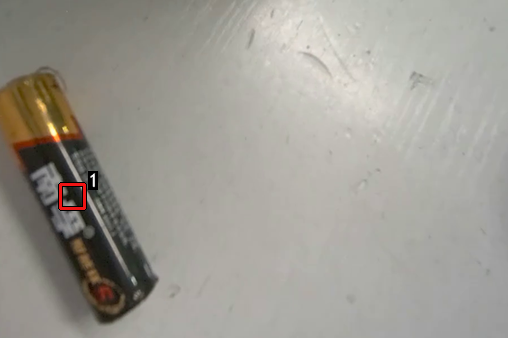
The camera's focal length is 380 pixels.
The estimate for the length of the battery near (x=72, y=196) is 5.0 cm.
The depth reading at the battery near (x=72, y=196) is 7.7 cm.
